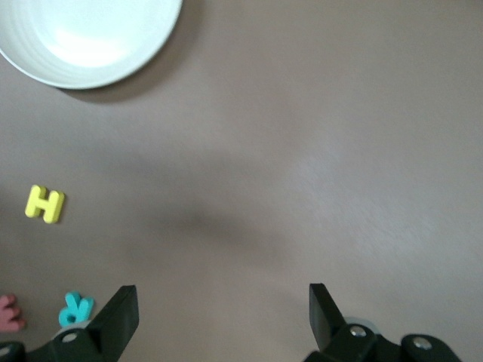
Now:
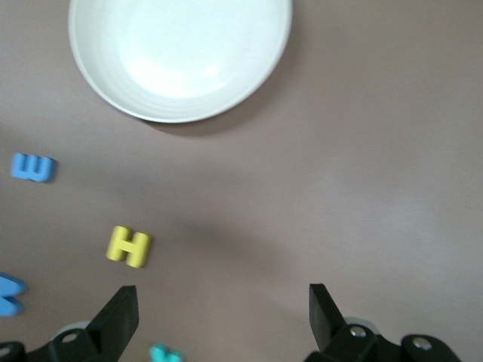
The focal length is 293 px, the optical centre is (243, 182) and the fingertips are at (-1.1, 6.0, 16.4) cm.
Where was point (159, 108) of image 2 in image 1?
[71, 76]
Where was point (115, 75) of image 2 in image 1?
[30, 44]
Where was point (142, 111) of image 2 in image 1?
[55, 78]
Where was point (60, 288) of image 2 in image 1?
out of view
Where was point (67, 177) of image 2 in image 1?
out of view
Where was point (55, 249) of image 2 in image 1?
out of view
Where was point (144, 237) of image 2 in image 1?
[56, 195]
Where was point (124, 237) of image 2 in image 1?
[41, 196]
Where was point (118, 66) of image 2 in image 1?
[33, 35]
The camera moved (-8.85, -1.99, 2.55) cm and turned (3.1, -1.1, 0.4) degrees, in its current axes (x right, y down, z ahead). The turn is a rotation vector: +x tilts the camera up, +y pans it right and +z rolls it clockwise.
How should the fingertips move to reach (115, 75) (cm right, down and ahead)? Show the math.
Same point in image 1: (30, 44)
Lens distortion: small
With the camera's turn undone = (30, 44) rotated by (-3.1, 1.1, -0.4) degrees = (42, 66)
Disparity in x = 42 - 115 = -73 px
Pixels from centre = 42 - 243 = -201 px
Depth = (focal length × move right - pixels from centre × move ahead) / disparity = (293 × (-8.85) - (-201) × 2.55) / (-73) = (-2593.05 - (-512.55)) / (-73) = -2080.5 / (-73) = 28.5 cm
Right of the camera = (x - centre x) × depth / focal length = (115 - 243) × 28.5 / 293 = -12.5 cm
Down from the camera = (y - centre y) × depth / focal length = (75 - 182) × 28.5 / 293 = -10.4 cm
From the fingertips = (right, down, depth) - fingertips = (-12.5, -10.4, 28.5) - (-1.1, 6.0, 16.4) = (-11.4, -16.4, 12.1) cm
If I closed now, would that point be between the fingertips? no
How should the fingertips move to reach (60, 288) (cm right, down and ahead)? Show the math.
Same point in image 1: out of view, so can't triangulate
Estimated depth ≈ 27.5 cm
Right of the camera ≈ -17.3 cm
Down from the camera ≈ 10.1 cm
From the fingertips = (right, down, depth) - fingertips = (-17.3, 10.1, 27.5) - (-1.1, 6.0, 16.4) = (-16.2, 4.1, 11.1) cm
If I closed now, would that point be between the fingertips? no
